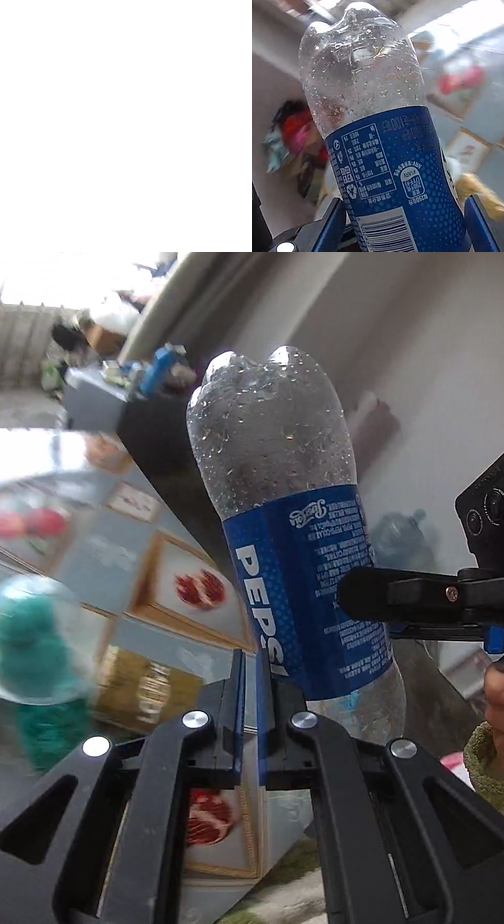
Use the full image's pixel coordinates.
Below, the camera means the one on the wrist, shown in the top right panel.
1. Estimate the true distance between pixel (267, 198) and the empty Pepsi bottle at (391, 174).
About 1.716 m apart.
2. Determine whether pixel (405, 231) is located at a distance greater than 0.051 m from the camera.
Yes.
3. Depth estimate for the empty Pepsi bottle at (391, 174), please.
Looks like 0.103 m.
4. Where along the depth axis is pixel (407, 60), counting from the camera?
Somewhere near 0.126 m.
